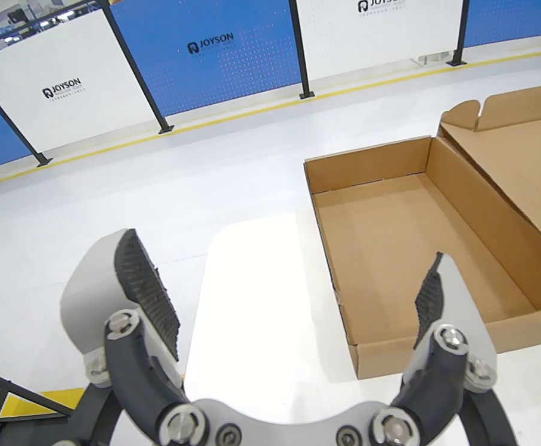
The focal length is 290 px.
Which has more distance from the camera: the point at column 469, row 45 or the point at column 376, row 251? Ranking the point at column 376, row 251 and the point at column 469, row 45 by depth, the farther comes out as the point at column 469, row 45.
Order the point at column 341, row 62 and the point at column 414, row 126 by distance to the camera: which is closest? Depth-wise, of the point at column 341, row 62 and the point at column 414, row 126, the nearer is the point at column 414, row 126.
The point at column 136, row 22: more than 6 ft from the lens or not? Yes.
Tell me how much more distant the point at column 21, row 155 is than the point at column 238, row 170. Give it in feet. From the camera, the point at column 21, row 155 is more distant than the point at column 238, row 170 by 2.5 ft.
